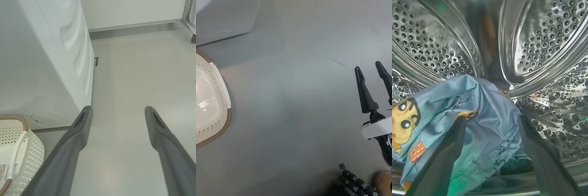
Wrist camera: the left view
So how far away from us is the washer near x=29, y=68 in this picture? Report lengths in centimetres. Looks like 27.4 cm.
So how far away from us is the spot at x=44, y=71 in this picture? Report lengths in centimetres. Looks like 28.0 cm.
So how far away from us is the spot at x=169, y=10 in this picture? Report lengths in centimetres. Looks like 69.9 cm.
